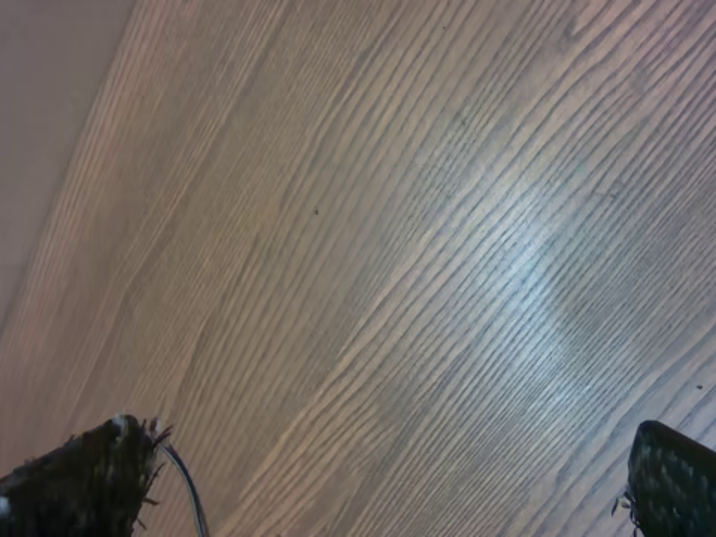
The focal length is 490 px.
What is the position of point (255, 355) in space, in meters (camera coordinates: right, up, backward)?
(-0.085, -0.074, -0.417)

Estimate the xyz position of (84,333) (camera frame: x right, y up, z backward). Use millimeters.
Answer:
(-288, -69, -535)

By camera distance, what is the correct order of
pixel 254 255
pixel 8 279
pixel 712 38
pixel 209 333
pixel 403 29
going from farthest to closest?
pixel 8 279 → pixel 209 333 → pixel 254 255 → pixel 403 29 → pixel 712 38

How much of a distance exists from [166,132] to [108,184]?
95 mm

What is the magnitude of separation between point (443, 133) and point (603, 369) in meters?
0.184

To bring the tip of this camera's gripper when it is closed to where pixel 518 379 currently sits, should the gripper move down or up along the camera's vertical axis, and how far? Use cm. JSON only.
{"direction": "down", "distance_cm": 3.8}

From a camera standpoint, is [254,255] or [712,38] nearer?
[712,38]

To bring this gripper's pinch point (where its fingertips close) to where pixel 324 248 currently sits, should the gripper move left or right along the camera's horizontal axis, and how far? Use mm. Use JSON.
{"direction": "left", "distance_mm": 33}

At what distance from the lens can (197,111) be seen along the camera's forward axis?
44.4cm

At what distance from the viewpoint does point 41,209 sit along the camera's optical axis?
558 millimetres

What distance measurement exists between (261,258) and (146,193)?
0.154m

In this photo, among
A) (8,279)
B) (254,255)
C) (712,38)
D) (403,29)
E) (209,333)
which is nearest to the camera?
(712,38)

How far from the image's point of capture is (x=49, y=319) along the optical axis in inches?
22.24

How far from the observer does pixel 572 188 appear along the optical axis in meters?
0.288

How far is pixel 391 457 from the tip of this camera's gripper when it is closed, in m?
0.281

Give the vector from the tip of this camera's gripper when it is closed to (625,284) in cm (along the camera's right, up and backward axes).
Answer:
(15.1, 2.5, -17.9)

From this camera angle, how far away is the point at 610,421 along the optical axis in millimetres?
280

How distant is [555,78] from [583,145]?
1.83 inches

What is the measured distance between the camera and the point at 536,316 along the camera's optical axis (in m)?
0.301

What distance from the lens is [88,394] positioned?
533 millimetres

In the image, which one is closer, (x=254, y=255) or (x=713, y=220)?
(x=713, y=220)

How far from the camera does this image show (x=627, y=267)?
0.896 ft

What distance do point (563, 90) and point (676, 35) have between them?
6.6 cm

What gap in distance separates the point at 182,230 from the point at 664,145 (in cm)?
38.9

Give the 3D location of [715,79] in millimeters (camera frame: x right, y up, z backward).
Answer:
(197, 104, -249)

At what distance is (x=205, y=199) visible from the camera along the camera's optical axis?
442 millimetres

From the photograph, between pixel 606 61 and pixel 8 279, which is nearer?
pixel 606 61
